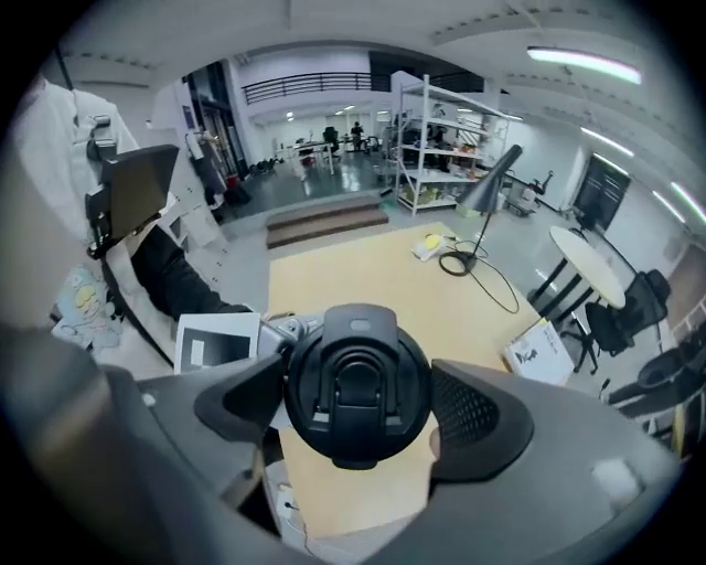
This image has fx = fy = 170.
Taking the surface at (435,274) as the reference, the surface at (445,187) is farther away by 173.6 cm.
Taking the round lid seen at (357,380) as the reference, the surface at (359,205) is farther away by 222.2 cm.
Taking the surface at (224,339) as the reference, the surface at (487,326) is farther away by 34.7 cm.
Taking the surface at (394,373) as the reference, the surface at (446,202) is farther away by 227.7 cm.
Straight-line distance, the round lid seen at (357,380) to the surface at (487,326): 60.1 cm.
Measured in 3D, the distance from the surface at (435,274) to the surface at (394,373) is 63.3 cm.
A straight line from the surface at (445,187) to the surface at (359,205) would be 151.9 cm long.
